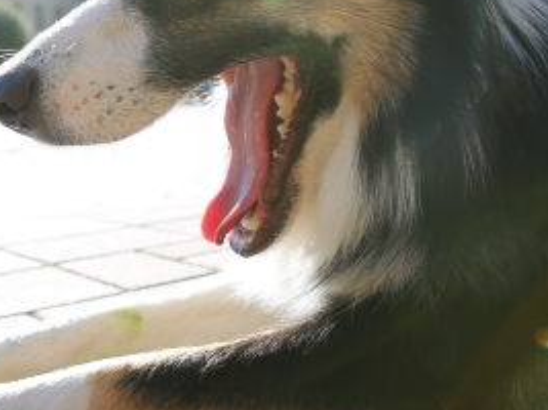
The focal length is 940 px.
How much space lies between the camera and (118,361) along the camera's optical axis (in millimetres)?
2027

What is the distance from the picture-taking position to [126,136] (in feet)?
7.58

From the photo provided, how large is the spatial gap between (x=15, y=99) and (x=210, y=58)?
45cm

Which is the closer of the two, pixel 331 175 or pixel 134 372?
pixel 134 372

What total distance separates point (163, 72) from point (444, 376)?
3.20ft

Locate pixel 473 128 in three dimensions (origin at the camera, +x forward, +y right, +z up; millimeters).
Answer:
(2137, 459, 176)

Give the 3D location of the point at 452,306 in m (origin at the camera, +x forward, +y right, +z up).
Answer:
(1.97, 0.37, -0.21)

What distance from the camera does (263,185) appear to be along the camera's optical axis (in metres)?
2.41

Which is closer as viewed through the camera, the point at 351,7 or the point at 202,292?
the point at 351,7

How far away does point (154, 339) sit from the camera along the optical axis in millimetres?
2569

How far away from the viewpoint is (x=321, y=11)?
2.26 meters

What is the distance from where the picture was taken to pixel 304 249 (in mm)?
2398

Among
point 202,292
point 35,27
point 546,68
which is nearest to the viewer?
point 546,68

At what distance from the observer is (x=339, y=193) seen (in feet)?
7.60

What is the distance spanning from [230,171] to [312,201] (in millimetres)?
262

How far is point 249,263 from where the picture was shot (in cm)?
266

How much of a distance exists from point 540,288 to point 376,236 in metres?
0.39

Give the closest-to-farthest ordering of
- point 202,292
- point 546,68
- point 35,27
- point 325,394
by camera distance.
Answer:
1. point 325,394
2. point 546,68
3. point 202,292
4. point 35,27

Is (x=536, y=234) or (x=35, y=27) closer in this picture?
(x=536, y=234)

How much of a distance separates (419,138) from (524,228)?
33 cm

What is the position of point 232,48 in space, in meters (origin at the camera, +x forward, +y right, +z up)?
(2.31, -0.10, 0.38)

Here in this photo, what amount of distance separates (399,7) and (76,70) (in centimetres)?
78

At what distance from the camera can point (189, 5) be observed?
2.30 m
